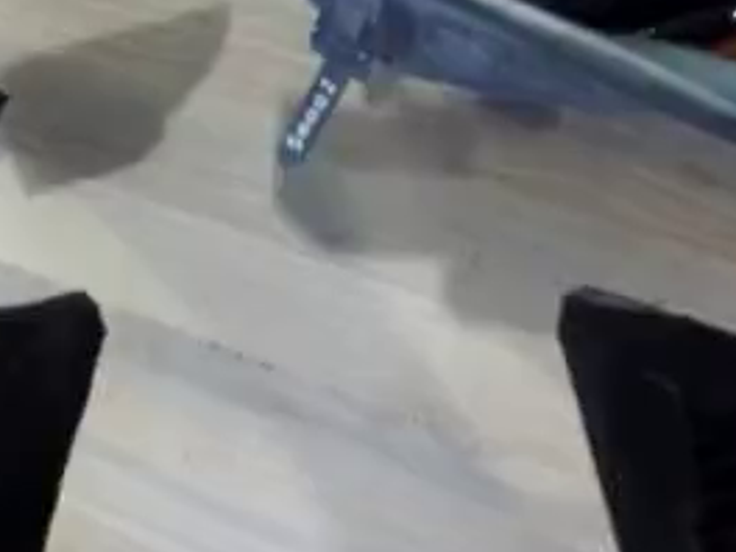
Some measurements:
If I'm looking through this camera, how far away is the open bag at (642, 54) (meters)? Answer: approximately 0.216m
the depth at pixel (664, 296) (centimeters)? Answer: approximately 32.7cm
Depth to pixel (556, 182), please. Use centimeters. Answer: approximately 32.3cm
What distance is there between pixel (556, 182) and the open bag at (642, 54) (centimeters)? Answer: approximately 10.8cm
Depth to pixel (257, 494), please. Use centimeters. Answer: approximately 39.3cm
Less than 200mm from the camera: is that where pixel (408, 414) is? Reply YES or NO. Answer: NO
